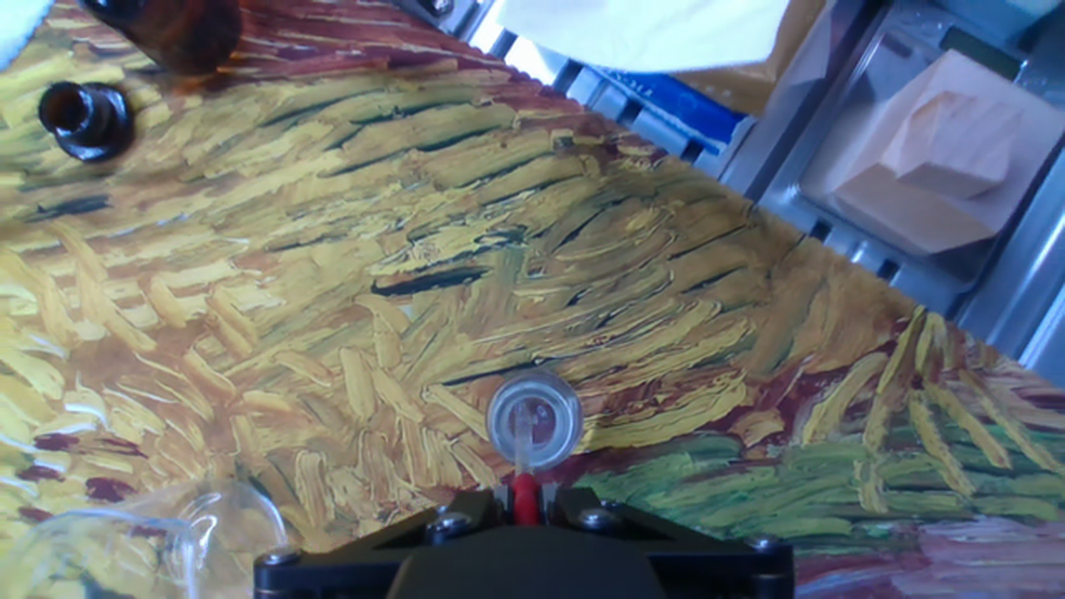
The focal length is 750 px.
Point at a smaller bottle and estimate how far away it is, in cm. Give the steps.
Location: (84, 110)
Edge pixels: (86, 84), (86, 160)
Span in pixels = 160 - 84 = 76 px
True span: about 4.1 cm
Depth = focal length * true span / span in pixels = 750 * 4.1 / 76 = 40.5 cm
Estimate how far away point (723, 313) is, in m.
0.395
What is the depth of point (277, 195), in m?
0.412
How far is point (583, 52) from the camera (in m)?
0.332
